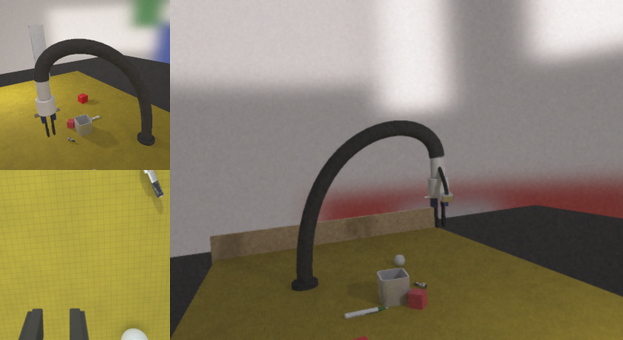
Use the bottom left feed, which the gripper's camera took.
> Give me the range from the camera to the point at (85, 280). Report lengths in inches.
11.7 inches
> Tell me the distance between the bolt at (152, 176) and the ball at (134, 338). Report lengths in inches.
9.2 inches
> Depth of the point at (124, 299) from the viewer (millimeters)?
316 millimeters
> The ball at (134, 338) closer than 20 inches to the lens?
yes
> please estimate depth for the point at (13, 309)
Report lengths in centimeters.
30.2 centimeters
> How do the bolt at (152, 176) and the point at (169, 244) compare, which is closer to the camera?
the bolt at (152, 176)
